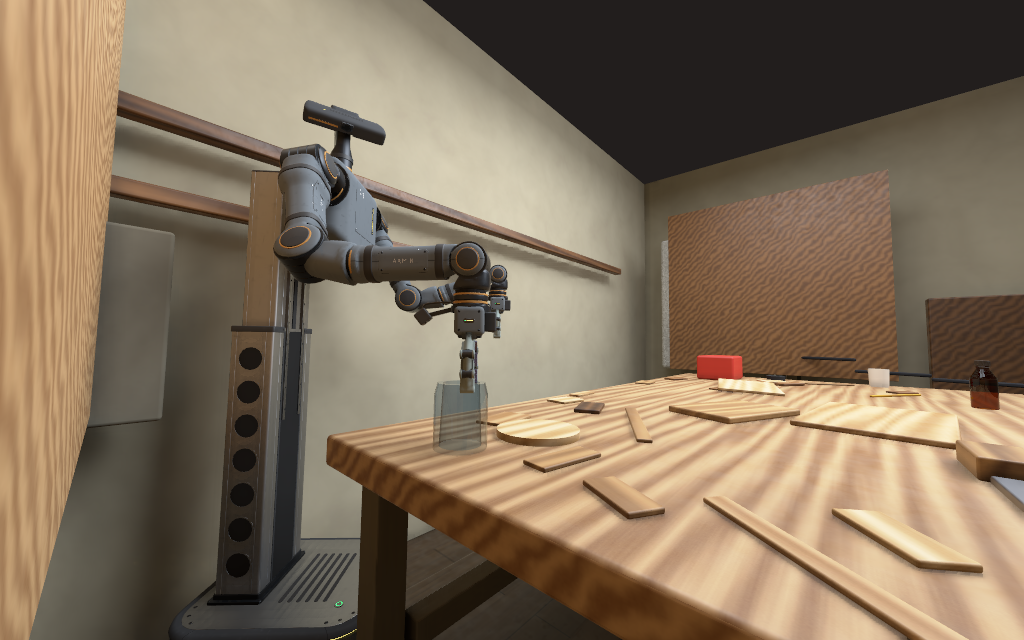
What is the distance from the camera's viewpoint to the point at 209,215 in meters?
1.10

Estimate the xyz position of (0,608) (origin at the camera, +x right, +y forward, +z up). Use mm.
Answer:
(-196, 138, -110)

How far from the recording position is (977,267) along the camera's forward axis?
2319mm

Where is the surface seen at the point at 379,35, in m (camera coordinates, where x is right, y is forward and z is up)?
(-0.593, 1.619, 1.273)

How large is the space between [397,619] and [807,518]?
29.24 inches

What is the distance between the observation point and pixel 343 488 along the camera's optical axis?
4.730 feet

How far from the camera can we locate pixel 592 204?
3.00 m

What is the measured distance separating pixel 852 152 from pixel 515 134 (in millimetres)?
2606

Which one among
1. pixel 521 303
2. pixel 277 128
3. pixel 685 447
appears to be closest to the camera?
pixel 685 447

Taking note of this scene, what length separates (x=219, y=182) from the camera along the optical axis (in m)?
1.18

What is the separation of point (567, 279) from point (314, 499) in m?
2.01

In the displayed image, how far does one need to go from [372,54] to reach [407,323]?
119.4 centimetres

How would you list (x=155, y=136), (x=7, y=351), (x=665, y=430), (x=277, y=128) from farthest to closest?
(x=277, y=128)
(x=155, y=136)
(x=665, y=430)
(x=7, y=351)

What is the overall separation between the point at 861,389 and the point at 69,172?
2.35 meters

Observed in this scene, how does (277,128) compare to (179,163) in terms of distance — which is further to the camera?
(277,128)

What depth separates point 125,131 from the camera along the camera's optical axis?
102.7 centimetres

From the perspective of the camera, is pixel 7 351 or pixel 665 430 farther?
pixel 665 430

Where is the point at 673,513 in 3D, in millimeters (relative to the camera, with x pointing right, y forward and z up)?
(181, 405, -216)

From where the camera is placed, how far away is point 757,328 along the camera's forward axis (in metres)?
2.74

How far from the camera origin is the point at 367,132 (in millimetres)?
1068

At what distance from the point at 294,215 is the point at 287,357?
47.8 centimetres

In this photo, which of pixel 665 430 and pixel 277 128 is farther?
pixel 277 128

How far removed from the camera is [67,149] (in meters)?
0.21
